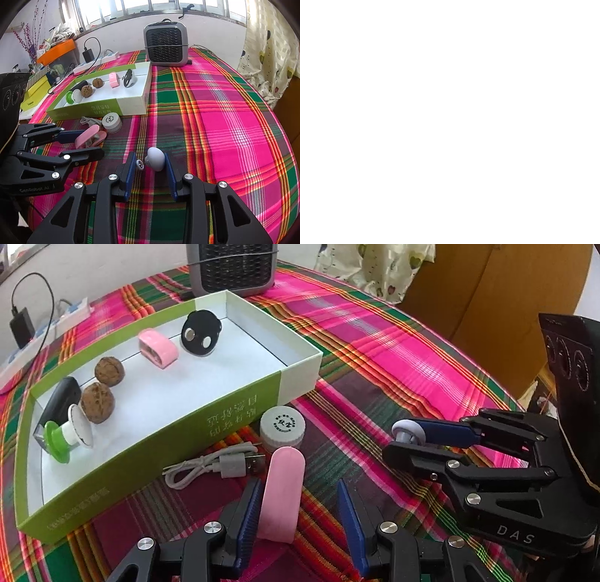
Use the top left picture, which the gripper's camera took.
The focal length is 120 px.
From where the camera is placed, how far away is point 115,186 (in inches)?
2.85

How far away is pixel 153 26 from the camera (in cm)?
21.0

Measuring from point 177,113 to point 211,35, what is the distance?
0.582 meters

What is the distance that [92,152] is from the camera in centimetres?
11.8

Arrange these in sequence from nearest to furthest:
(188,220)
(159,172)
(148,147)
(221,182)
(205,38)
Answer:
(188,220) < (221,182) < (159,172) < (148,147) < (205,38)

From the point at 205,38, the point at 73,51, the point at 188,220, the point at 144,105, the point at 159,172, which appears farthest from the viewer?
the point at 73,51

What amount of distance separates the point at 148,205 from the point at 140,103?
0.127m

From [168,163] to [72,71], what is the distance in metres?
0.740

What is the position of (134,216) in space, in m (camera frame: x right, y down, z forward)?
(-0.014, 0.090, 0.088)

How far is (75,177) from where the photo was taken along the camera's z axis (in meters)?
0.122

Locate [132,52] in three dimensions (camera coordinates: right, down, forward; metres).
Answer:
(-0.087, -0.371, 0.493)

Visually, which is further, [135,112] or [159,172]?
[135,112]

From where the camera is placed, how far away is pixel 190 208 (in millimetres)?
49

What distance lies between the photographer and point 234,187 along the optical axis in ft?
0.283

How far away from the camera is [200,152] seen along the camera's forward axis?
0.123 meters

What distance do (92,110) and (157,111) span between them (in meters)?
0.109

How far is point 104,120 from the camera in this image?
0.520 ft

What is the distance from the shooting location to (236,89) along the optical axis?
7.56 inches

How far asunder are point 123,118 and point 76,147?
0.278 feet

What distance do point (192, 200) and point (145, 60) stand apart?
411 mm

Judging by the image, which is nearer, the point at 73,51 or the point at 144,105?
the point at 144,105

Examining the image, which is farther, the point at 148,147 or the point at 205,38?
the point at 205,38

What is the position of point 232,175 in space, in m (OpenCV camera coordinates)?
(0.094, 0.056, 0.095)
